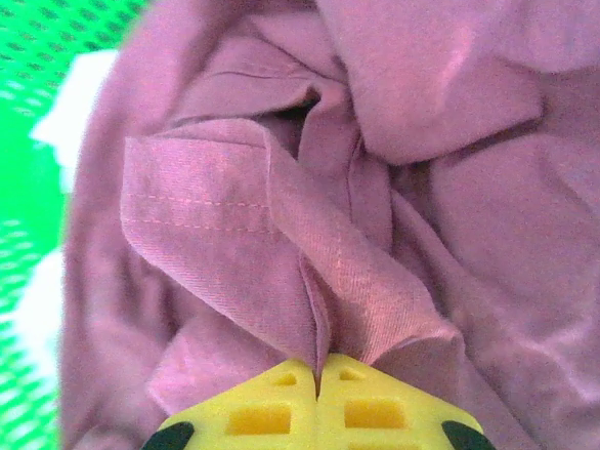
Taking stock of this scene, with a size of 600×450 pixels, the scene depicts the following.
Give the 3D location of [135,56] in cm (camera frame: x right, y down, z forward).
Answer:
(-6.3, -6.4, 15.5)

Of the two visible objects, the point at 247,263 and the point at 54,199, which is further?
the point at 54,199

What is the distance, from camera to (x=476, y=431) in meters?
0.060

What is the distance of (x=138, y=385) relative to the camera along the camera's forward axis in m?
0.148

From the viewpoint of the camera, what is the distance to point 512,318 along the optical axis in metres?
0.112

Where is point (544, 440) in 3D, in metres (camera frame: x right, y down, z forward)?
(0.069, 0.061, 0.110)

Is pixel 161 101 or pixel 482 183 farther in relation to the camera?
pixel 161 101

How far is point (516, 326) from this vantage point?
4.38 inches

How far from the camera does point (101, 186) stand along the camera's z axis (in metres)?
0.163

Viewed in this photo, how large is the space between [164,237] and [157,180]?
1.5 centimetres

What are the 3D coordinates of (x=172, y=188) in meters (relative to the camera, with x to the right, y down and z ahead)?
(-0.032, -0.009, 0.102)

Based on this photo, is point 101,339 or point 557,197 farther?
point 101,339

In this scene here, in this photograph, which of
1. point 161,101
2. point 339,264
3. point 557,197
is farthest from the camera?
point 161,101

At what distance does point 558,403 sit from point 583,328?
0.022 metres

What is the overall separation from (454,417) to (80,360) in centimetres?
14.9

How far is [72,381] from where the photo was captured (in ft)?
0.514

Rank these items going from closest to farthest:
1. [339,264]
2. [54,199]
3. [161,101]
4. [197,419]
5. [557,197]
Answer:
[197,419] → [339,264] → [557,197] → [161,101] → [54,199]

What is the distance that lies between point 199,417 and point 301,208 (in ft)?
0.156

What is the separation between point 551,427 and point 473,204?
67 millimetres

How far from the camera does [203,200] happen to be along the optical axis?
101 mm

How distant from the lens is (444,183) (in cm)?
12.5

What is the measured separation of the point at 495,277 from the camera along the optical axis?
118 millimetres

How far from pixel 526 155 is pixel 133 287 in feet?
0.480
